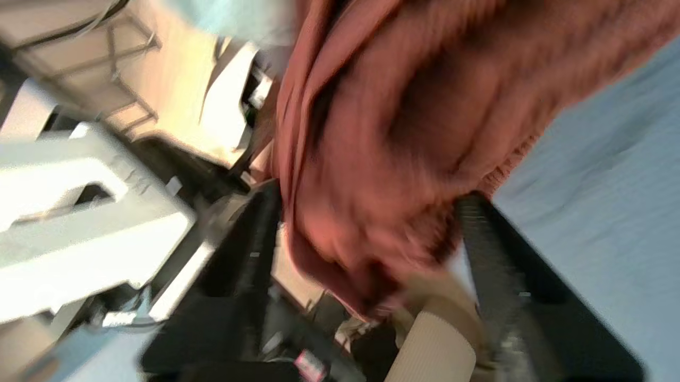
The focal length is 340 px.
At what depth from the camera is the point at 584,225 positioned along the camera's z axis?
19.5 centimetres

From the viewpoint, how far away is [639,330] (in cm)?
20.9

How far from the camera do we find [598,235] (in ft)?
0.634

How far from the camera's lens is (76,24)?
1.394m

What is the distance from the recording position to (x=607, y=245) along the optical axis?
0.634 ft

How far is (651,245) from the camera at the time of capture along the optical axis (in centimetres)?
18.0

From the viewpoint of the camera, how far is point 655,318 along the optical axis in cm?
19.9

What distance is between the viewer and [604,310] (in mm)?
215

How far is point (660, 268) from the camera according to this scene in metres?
0.184
